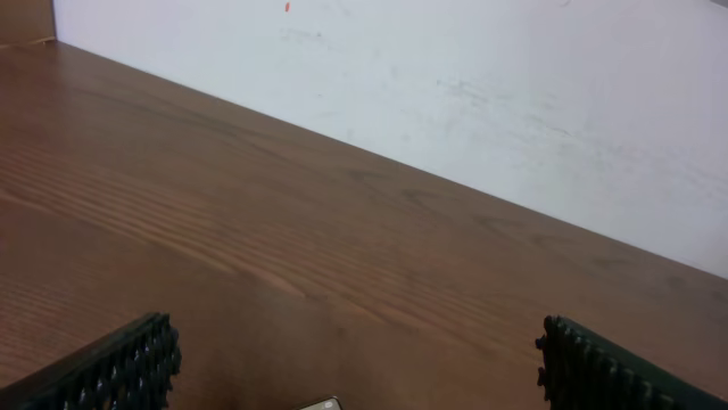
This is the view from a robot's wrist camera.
The estimated depth of the point at x=226, y=248 from the camera is 330 mm.
Of the point at x=588, y=342 and the point at x=180, y=333, the more remote from the camera is the point at x=180, y=333.
Relative to the camera, the point at x=212, y=182 sits at a depth of 404 mm.
Taking depth into account, the point at x=381, y=226 and the point at x=588, y=342 are 365 mm apart.
